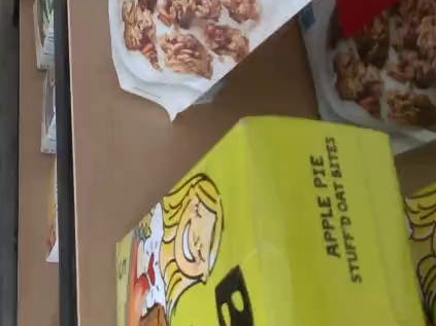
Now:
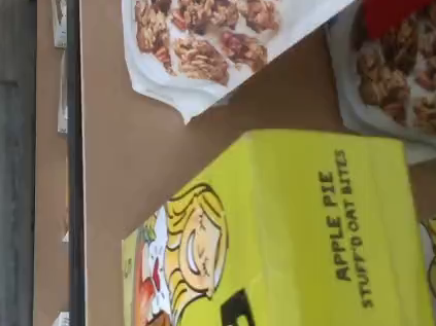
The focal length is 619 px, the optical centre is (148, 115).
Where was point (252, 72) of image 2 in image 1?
[234, 63]
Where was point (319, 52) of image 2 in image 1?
[297, 53]
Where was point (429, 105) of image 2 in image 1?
[402, 97]
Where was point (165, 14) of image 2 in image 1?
[151, 12]
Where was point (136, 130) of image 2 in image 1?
[124, 126]
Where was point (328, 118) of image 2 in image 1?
[308, 114]
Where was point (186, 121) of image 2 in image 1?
[171, 118]
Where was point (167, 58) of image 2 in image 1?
[154, 53]
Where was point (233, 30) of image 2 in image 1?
[216, 22]
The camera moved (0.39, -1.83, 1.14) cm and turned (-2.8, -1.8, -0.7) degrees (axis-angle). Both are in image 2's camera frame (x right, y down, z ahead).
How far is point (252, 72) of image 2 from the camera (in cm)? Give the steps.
Same point in image 1: (234, 63)
Lens distortion: small
With the camera's turn undone = (234, 63) rotated by (2.8, 1.8, 0.7) degrees = (255, 33)
Parallax in y = 33 − 72 = -39 px
Pixels from centre = 33 − 115 = -82 px
Depth = (focal length × move down − pixels from centre × move ahead) ÷ parallax = (619 × (-1.83) − (-82) × 1.14) ÷ (-39) = (-1132.77 − (-93.48)) ÷ (-39) = -1039.29 ÷ (-39) = 26.6 cm
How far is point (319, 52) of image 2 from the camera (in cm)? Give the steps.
Same point in image 1: (297, 53)
Lens distortion: small
With the camera's turn undone = (297, 53) rotated by (2.8, 1.8, 0.7) degrees = (320, 24)
Parallax in y = 24 − 52 = -28 px
Pixels from centre = 24 − 115 = -91 px
Depth = (focal length × move down − pixels from centre × move ahead) ÷ parallax = (619 × (-1.83) − (-91) × 1.14) ÷ (-28) = (-1132.77 − (-103.74)) ÷ (-28) = -1029.03 ÷ (-28) = 36.8 cm
